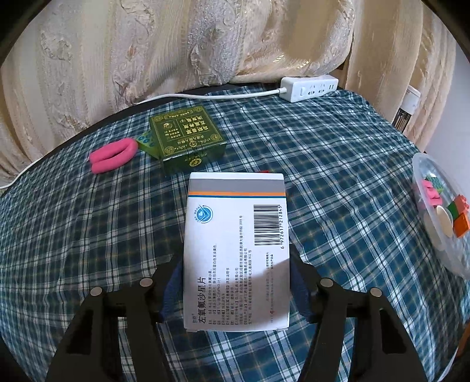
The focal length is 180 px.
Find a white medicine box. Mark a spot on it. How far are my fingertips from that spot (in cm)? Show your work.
Where the fingertips would meet: pixel (235, 246), depth ≈ 13.1 cm
White medicine box: pixel (235, 235), depth ≈ 10.4 cm
Forward = object depth - fingertip depth = 10.4 - 13.1 = -2.7 cm
Right of the fingertips ≈ 0.0 cm
Down from the fingertips ≈ -1.4 cm
Total distance = √(forward² + right² + down²) = √((-2.7)² + 0.0² + (-1.4)²) = 3.0 cm
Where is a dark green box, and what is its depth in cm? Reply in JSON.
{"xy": [188, 138], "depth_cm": 16.3}
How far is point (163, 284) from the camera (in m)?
0.073
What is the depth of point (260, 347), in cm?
9.2
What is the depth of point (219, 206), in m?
0.111
